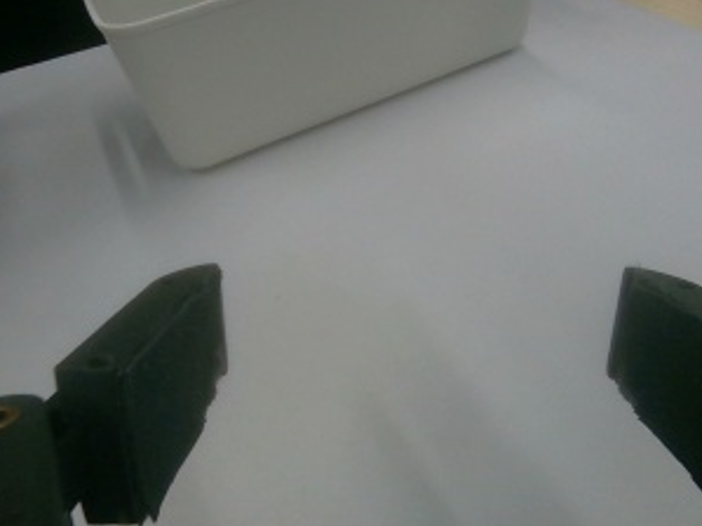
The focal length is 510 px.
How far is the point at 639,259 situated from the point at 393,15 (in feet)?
0.62

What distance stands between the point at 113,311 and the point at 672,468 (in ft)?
0.79

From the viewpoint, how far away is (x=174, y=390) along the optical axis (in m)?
0.08

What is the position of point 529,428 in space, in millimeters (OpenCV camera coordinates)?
(66, 61, 186)

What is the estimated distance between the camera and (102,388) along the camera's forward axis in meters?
0.07

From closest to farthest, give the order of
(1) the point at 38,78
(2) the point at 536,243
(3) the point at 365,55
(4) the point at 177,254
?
(2) the point at 536,243
(4) the point at 177,254
(3) the point at 365,55
(1) the point at 38,78

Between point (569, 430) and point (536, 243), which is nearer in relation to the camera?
point (569, 430)

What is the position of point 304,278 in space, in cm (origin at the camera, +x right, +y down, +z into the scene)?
(-2.2, 0.7, 24.7)

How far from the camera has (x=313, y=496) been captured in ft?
0.59

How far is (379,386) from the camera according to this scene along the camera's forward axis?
206 millimetres

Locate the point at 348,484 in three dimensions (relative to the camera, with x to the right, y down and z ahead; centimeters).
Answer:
(-0.1, 7.9, 18.2)

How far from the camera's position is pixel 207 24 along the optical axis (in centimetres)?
25.3

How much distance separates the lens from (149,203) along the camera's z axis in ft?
0.98

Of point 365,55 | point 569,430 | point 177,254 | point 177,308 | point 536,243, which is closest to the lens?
point 177,308

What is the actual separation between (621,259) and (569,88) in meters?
0.14

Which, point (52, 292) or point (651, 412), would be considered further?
point (52, 292)

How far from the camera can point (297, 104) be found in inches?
11.99

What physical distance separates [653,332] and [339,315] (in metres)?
0.16

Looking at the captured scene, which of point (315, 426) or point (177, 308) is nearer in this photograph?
point (177, 308)

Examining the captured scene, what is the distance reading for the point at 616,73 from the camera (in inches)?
12.80

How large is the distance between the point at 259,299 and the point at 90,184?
153 mm

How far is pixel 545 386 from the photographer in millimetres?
195

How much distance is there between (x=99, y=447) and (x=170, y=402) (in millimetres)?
11
